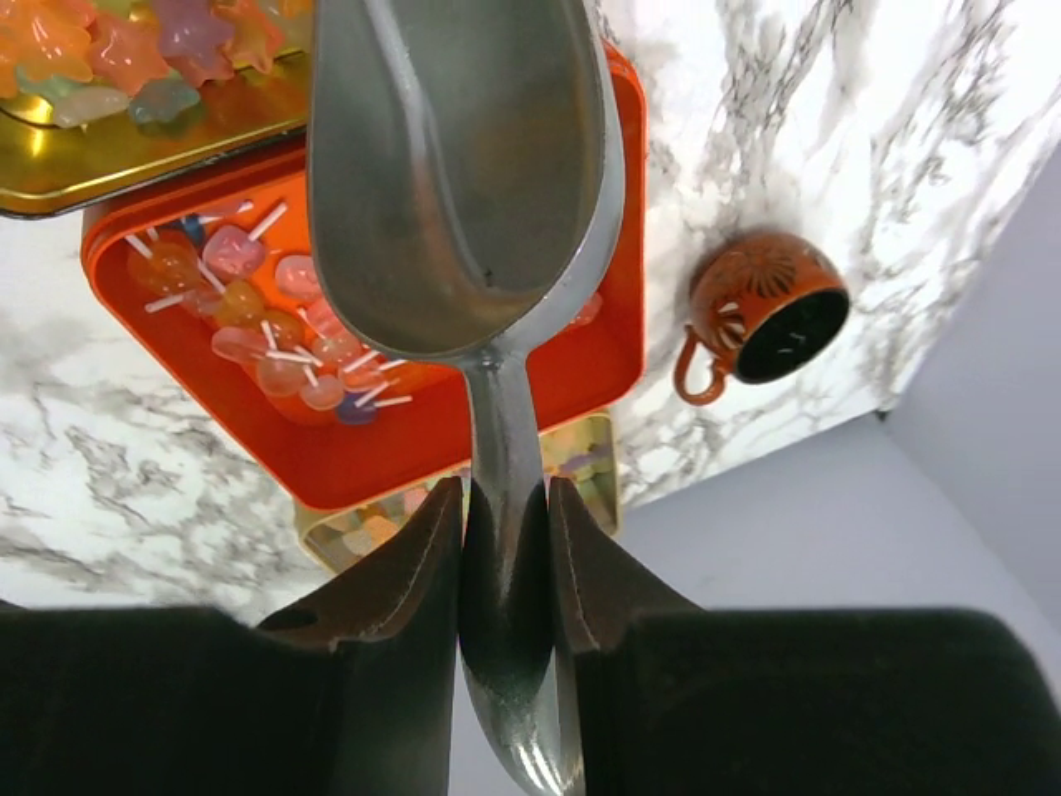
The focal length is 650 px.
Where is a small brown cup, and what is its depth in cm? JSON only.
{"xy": [771, 302], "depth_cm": 33.4}
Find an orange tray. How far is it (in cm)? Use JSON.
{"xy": [337, 465], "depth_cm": 33.7}
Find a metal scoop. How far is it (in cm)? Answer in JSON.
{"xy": [466, 141], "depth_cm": 17.0}
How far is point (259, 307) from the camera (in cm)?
27.8
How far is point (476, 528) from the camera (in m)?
0.109
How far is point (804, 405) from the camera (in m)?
0.578
